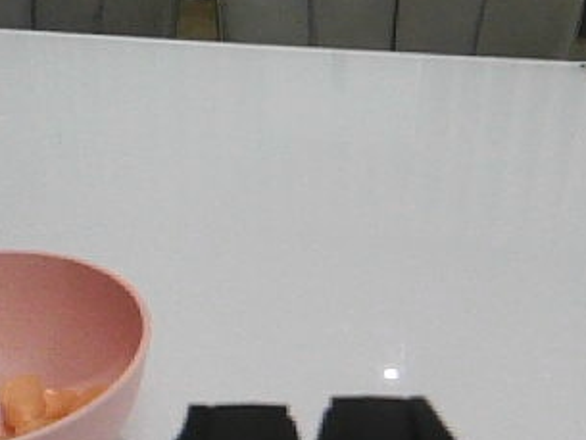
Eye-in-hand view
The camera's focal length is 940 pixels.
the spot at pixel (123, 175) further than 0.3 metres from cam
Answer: yes
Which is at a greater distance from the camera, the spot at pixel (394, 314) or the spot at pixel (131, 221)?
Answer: spot at pixel (131, 221)
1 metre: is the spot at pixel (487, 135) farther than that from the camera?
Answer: no
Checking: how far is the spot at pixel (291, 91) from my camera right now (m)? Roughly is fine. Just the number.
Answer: 0.79
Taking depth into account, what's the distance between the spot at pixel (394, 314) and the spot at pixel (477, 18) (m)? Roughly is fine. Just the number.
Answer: 0.84
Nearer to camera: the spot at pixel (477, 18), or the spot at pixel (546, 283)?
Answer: spot at pixel (546, 283)
